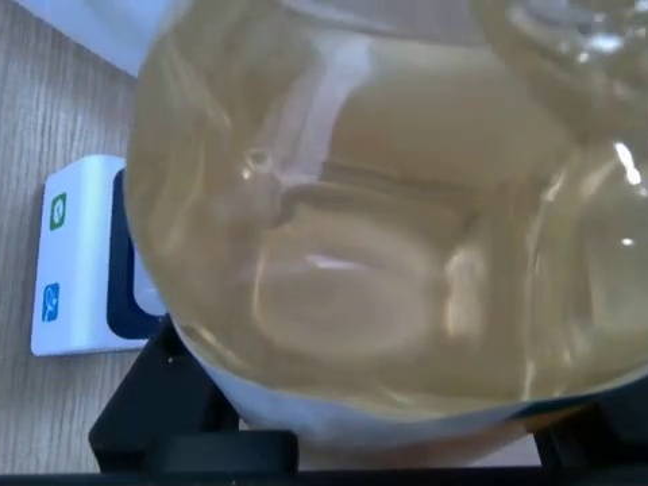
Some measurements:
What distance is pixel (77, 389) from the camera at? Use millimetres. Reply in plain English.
Pixel (77, 389) is at a depth of 239 mm.
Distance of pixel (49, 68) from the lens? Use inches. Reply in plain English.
Pixel (49, 68) appears at a camera distance of 10.1 in.
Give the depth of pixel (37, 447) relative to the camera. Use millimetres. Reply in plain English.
The z-distance from the camera to pixel (37, 447) is 223 mm.
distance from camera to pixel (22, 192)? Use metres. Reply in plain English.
The range from the camera to pixel (22, 192) is 0.236 m.
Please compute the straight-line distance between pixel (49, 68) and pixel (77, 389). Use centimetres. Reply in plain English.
Pixel (49, 68) and pixel (77, 389) are 18.3 cm apart.
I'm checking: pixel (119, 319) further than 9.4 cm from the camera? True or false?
true
